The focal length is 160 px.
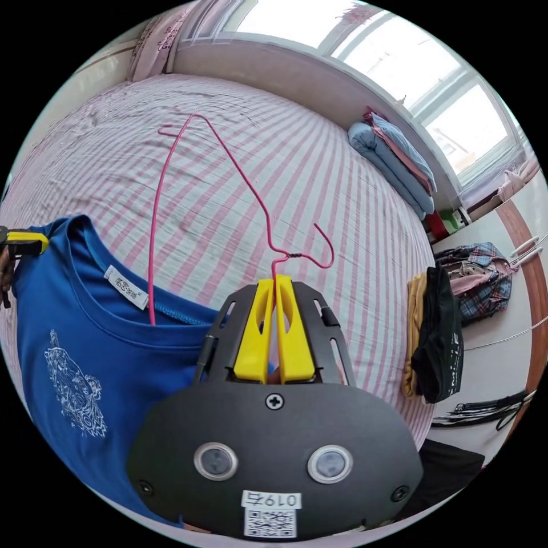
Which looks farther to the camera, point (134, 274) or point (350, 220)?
point (350, 220)

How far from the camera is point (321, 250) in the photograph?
0.31 meters

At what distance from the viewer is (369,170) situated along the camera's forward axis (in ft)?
1.85

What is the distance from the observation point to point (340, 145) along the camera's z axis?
0.57 m

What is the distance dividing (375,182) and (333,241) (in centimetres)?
48.8

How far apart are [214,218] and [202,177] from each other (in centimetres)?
10.6

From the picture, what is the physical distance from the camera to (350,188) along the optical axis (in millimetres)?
438

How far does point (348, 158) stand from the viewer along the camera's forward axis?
1.733ft

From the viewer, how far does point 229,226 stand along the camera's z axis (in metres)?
0.24

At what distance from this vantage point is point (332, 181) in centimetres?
41.1

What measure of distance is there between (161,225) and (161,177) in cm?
11.7

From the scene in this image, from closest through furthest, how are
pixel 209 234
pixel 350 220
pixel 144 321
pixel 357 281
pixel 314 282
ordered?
1. pixel 144 321
2. pixel 209 234
3. pixel 314 282
4. pixel 357 281
5. pixel 350 220

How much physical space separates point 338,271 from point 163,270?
1.002ft

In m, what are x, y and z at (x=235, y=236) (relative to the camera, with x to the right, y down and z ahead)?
(-0.064, -0.065, 0.244)

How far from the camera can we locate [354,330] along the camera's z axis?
0.28 metres

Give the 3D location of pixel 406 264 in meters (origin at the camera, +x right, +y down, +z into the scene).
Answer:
(0.451, -0.047, 0.440)

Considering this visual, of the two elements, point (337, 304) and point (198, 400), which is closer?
point (198, 400)

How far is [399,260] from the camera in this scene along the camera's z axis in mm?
427

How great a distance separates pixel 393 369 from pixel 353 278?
252 millimetres

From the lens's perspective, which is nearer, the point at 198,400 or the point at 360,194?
the point at 198,400

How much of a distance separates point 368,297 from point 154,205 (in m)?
0.45

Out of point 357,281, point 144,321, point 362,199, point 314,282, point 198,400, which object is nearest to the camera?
point 198,400

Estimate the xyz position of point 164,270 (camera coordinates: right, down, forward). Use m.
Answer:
(-0.152, -0.010, 0.189)
